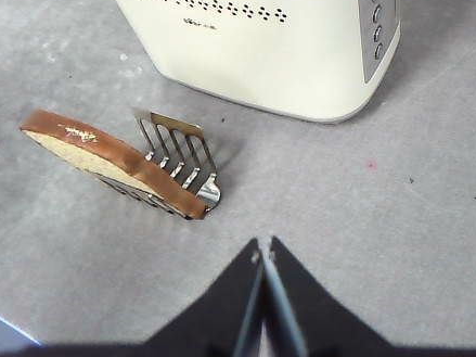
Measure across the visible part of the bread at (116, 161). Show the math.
Actual span ~ 16.6 cm
Edge pixels: (26, 119), (204, 203)
Span in pixels = sqrt((204 - 26)**2 + (203 - 119)**2) = 197 px
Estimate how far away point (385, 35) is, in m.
0.429
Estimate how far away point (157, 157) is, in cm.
50.4
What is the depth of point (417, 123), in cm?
45.5
